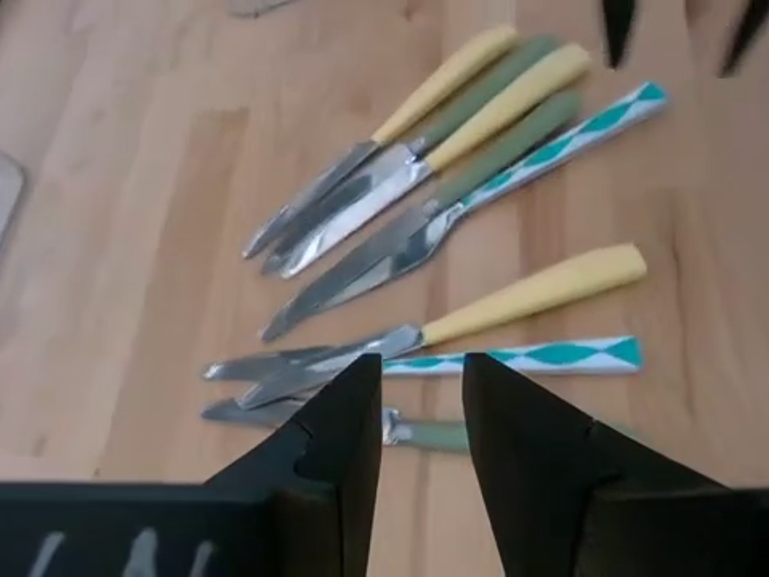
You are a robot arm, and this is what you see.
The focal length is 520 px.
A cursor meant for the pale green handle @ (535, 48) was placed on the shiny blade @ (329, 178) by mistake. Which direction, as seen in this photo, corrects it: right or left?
right

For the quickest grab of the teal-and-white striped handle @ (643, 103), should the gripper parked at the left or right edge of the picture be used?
right

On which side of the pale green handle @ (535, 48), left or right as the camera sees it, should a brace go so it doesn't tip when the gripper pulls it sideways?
left

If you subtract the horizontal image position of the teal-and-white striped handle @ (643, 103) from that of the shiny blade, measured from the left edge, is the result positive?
no

